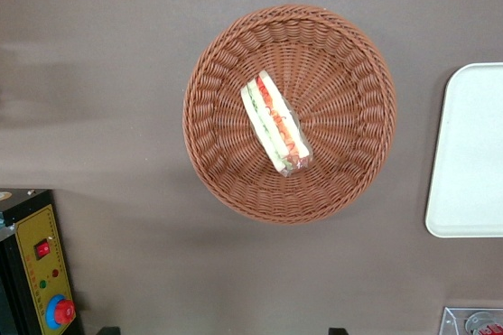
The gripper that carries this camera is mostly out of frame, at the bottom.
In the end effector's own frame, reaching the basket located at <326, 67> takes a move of 0.117 m to the right, 0.210 m up and 0.365 m forward.
